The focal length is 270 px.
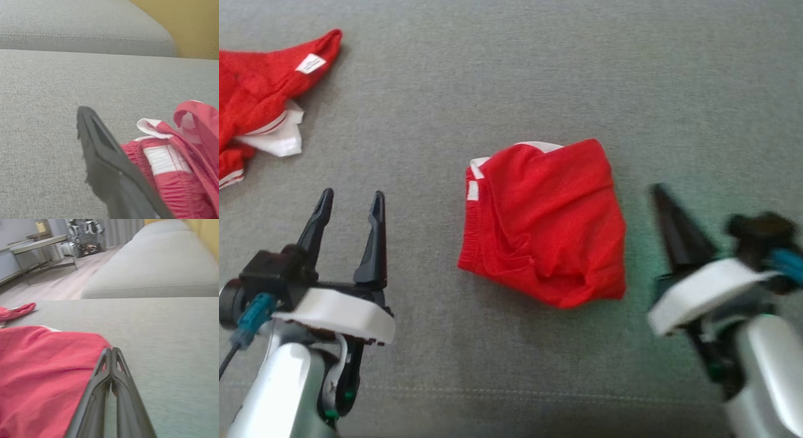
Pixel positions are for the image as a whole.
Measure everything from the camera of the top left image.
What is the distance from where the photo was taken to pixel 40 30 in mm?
573

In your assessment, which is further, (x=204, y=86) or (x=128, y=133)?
(x=204, y=86)

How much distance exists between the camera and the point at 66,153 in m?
0.249

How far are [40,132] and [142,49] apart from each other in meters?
0.485

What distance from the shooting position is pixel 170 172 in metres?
0.183

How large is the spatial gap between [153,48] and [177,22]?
0.151m

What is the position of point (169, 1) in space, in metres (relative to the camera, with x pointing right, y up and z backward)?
(0.165, 0.306, -0.829)

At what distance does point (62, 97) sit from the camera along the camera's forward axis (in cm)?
31.9

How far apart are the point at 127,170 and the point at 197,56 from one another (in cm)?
74.0

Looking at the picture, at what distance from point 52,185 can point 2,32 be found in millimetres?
425

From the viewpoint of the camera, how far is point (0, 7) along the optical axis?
1.927 feet

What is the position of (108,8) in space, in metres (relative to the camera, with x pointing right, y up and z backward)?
(0.000, 0.268, -0.733)

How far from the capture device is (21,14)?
0.583m

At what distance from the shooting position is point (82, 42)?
0.615 m

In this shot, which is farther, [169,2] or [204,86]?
[169,2]

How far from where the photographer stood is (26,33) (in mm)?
557

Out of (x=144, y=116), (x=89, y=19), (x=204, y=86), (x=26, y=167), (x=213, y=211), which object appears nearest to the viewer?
(x=213, y=211)

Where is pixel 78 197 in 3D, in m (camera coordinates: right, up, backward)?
(-0.024, -0.069, -0.220)

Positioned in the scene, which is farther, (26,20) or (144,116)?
(26,20)

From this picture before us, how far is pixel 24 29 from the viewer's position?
1.838 feet

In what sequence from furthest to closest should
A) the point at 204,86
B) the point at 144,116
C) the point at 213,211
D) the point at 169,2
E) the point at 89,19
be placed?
the point at 169,2, the point at 89,19, the point at 204,86, the point at 144,116, the point at 213,211

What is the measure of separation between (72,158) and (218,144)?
0.112m

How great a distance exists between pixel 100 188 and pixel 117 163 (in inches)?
0.44
